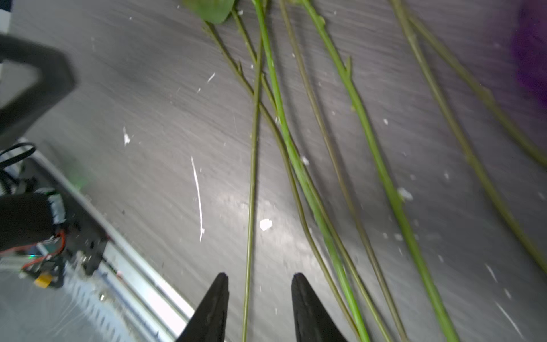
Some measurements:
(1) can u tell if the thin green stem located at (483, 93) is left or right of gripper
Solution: right
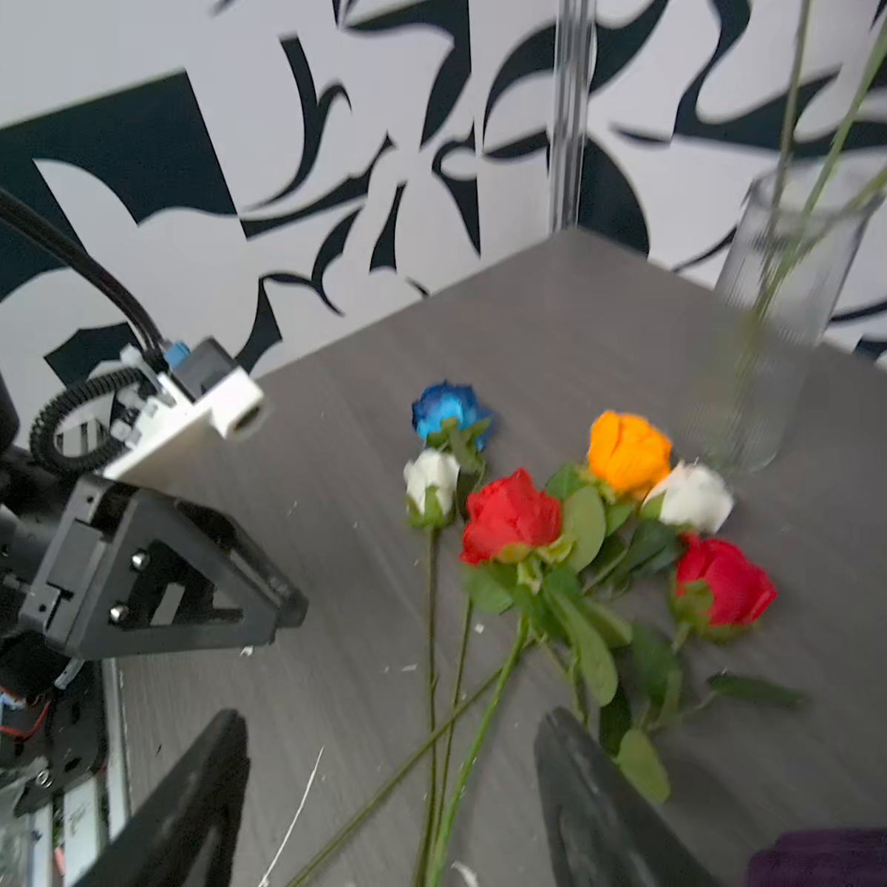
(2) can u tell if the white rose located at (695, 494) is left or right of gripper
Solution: right
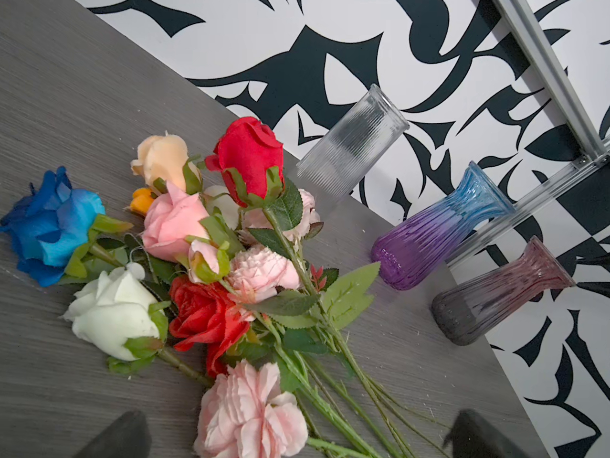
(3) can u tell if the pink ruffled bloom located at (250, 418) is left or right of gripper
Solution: left
